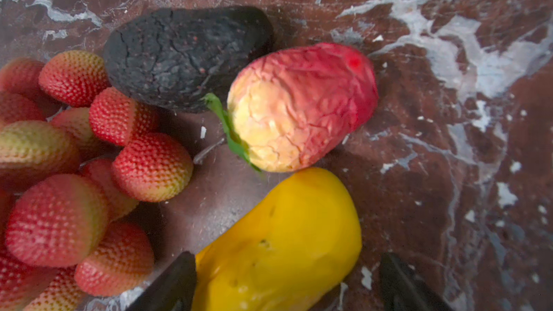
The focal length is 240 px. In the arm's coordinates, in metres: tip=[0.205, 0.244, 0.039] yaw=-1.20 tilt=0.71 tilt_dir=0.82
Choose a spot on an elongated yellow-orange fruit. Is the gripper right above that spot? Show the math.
Elongated yellow-orange fruit: pixel (277, 244)
Where the gripper would land: (282, 262)
Error right in the image ≈ 0.001 m
Error up in the image ≈ 0.008 m
Image right, in the arm's axes = (cos(yaw), sin(yaw)) = (cos(-1.20), sin(-1.20)) = (0.362, -0.932)
Image up, in the arm's axes = (-sin(yaw), cos(yaw)) = (0.932, 0.362)
Move = error right × image right + error up × image up = 0.001 × (0.362, -0.932) + 0.008 × (0.932, 0.362) = (0.008, 0.002) m
New position = tip + move = (0.205, 0.244) + (0.008, 0.002) = (0.213, 0.246) m
Distance to move = √(0.008² + 0.002²) = 0.008 m
Lined up (within 0.02 m)? 0.008 < 0.02, so yes
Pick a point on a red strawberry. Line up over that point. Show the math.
Red strawberry: pixel (303, 106)
Where the gripper would land: (282, 262)
Error right in the image ≈ 0.014 m
Error up in the image ≈ 0.056 m
Image right, in the arm's axes = (cos(yaw), sin(yaw)) = (cos(-1.20), sin(-1.20)) = (0.362, -0.932)
Image up, in the arm's axes = (-sin(yaw), cos(yaw)) = (0.932, 0.362)
Move = error right × image right + error up × image up = 0.014 × (0.362, -0.932) + 0.056 × (0.932, 0.362) = (0.057, 0.007) m
New position = tip + move = (0.205, 0.244) + (0.057, 0.007) = (0.262, 0.251) m
Distance to move = √(0.057² + 0.007²) = 0.057 m
Lined up already (within 0.02 m)? 0.057 ≥ 0.02, so no
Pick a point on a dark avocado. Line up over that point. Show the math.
Dark avocado: pixel (188, 56)
Where the gripper would land: (282, 262)
Error right in the image ≈ -0.039 m
Error up in the image ≈ 0.082 m
Image right, in the arm's axes = (cos(yaw), sin(yaw)) = (cos(-1.20), sin(-1.20)) = (0.362, -0.932)
Image up, in the arm's axes = (-sin(yaw), cos(yaw)) = (0.932, 0.362)
Move = error right × image right + error up × image up = -0.039 × (0.362, -0.932) + 0.082 × (0.932, 0.362) = (0.062, 0.066) m
New position = tip + move = (0.205, 0.244) + (0.062, 0.066) = (0.267, 0.310) m
Distance to move = √(0.062² + 0.066²) = 0.091 m
Lined up already (within 0.02 m)? 0.091 ≥ 0.02, so no
